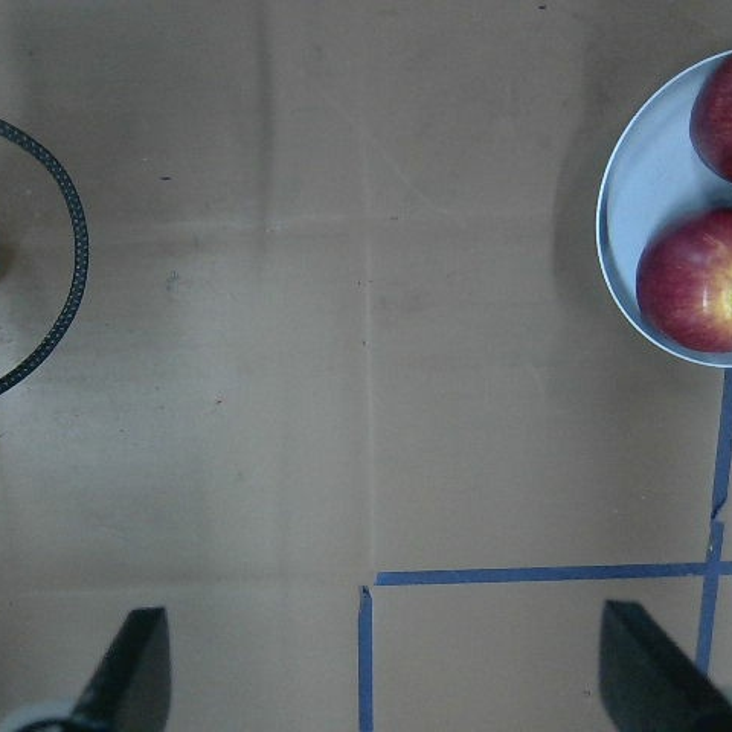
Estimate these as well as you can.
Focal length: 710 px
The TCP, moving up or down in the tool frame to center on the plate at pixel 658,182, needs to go 0.140 metres up.
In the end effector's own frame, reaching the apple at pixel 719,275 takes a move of 0.189 metres to the right, 0.084 metres up and 0.219 metres forward.
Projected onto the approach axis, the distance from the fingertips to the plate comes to 0.275 metres.
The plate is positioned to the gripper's right.
